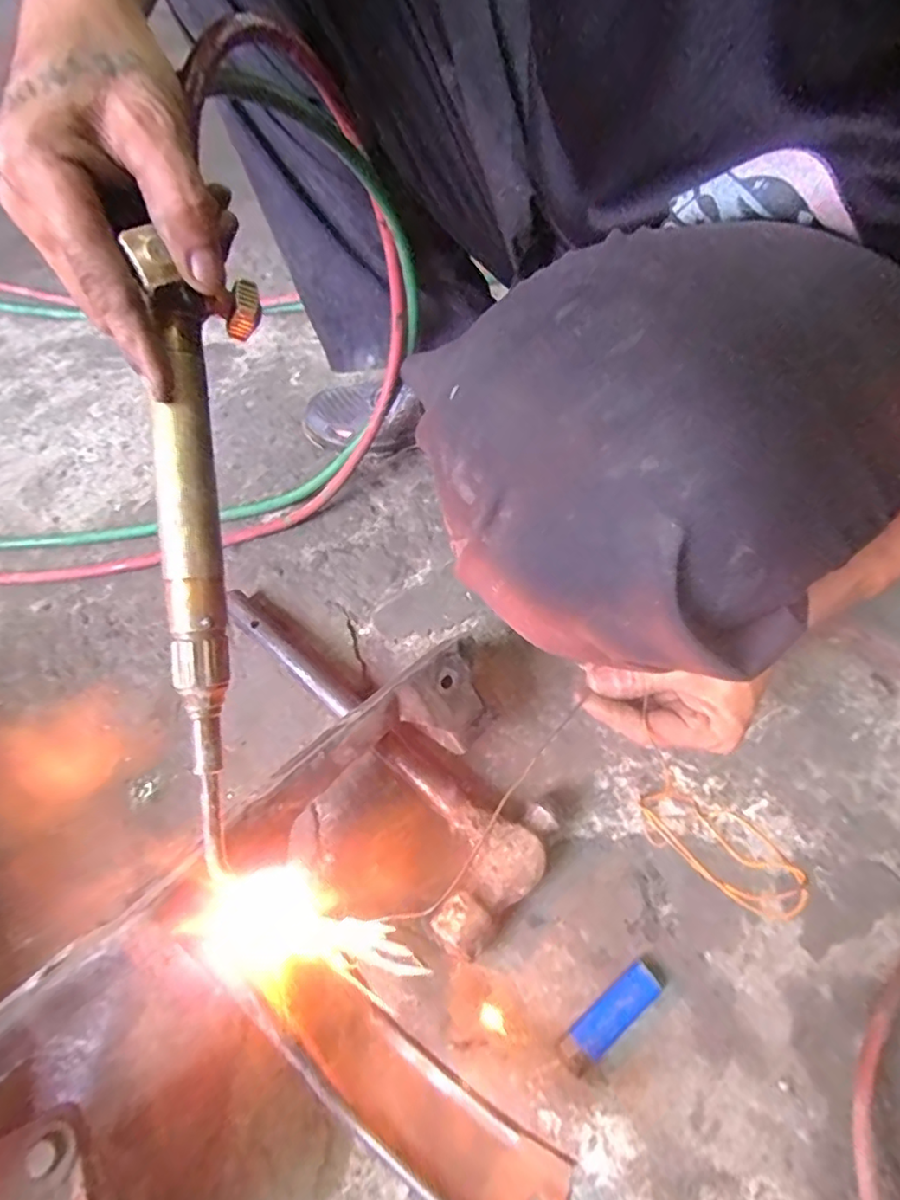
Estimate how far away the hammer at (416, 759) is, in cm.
48.5
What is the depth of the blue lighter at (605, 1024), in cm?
39.0
